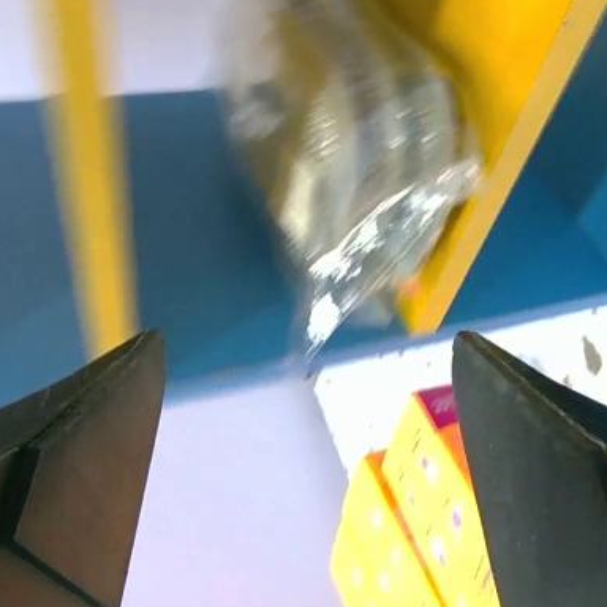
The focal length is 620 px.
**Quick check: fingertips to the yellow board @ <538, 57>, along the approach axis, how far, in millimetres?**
81 mm

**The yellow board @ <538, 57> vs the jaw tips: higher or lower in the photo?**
higher

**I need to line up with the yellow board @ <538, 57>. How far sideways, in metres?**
right: 0.066 m

